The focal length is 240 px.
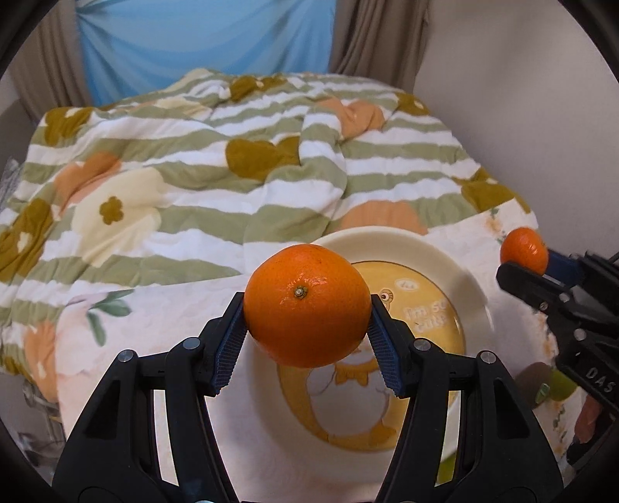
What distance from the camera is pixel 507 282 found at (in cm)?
10.0

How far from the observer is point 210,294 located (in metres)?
0.19

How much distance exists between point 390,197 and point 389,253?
32.4cm

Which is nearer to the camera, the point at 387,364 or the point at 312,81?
the point at 387,364

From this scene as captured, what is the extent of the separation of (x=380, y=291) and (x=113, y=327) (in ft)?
0.81

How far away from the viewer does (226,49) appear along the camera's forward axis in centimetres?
86.8

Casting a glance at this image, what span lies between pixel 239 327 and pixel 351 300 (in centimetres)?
4.9

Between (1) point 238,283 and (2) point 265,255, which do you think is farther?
(2) point 265,255

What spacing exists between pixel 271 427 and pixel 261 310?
8.8cm

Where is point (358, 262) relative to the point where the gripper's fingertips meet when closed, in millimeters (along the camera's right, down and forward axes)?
(43, -13, 71)

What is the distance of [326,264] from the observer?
0.322 ft

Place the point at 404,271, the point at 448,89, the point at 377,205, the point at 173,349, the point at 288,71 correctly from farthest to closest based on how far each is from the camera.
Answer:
the point at 288,71, the point at 448,89, the point at 377,205, the point at 404,271, the point at 173,349

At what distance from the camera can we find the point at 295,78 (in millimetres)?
806

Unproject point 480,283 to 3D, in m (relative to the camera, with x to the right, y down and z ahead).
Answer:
(0.190, 0.051, 0.209)

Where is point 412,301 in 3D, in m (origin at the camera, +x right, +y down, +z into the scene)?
(0.091, 0.056, 0.188)

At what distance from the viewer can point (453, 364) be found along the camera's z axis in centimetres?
6.6

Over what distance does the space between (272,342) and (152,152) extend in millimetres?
661

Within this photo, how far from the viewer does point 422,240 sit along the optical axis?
189mm

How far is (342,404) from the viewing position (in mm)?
141

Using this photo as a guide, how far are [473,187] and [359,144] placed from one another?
1.102 ft

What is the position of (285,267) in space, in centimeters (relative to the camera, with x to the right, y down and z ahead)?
(-0.9, 1.3, 9.6)

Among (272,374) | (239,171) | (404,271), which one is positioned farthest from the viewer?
(239,171)

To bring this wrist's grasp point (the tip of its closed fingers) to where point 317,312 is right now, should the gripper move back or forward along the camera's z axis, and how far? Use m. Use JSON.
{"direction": "back", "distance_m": 0.045}

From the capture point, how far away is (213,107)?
2.277ft

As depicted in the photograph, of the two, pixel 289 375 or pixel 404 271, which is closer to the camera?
pixel 289 375

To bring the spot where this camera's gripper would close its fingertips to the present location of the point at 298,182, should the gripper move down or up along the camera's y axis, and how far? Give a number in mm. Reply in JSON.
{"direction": "up", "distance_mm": 134}

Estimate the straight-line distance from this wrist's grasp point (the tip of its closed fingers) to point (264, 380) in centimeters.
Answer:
6.4
